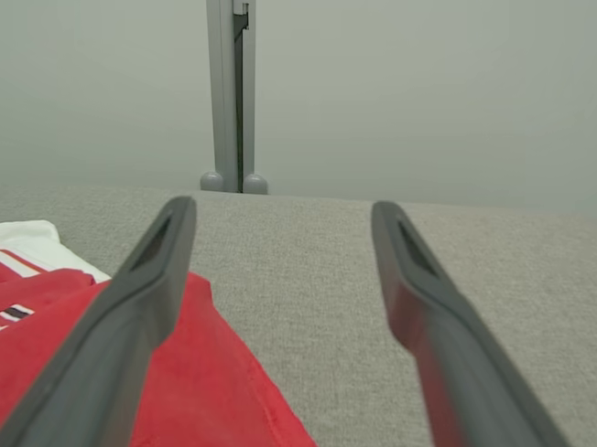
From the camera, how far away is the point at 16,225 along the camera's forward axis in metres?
0.32

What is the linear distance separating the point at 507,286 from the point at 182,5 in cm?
52.5

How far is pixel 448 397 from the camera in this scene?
6.9 cm

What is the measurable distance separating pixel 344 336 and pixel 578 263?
20.9 cm

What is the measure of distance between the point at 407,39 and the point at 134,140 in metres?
0.43

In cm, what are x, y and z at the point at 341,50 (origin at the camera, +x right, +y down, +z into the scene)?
(6.0, -23.8, 60.0)

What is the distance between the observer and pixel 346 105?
0.64m

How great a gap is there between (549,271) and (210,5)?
510 millimetres

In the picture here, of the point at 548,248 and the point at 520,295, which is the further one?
the point at 548,248

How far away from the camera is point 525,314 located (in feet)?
0.95

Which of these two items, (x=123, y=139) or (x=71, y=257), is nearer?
(x=71, y=257)

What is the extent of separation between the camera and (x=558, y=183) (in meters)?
0.68

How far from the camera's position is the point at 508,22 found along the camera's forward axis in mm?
565

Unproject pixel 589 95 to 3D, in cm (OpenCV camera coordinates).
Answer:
(40.1, -17.7, 60.5)

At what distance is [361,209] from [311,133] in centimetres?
28.1

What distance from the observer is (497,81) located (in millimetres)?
606

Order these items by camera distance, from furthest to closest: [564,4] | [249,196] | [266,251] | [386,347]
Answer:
[564,4], [249,196], [266,251], [386,347]

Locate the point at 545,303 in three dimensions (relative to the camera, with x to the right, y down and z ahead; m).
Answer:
(0.163, 0.052, 0.301)

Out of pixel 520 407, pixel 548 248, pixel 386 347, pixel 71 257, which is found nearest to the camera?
pixel 520 407

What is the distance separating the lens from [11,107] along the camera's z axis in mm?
671

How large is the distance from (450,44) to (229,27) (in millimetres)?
300

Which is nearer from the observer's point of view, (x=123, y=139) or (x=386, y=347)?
(x=386, y=347)

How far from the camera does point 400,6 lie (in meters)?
0.56
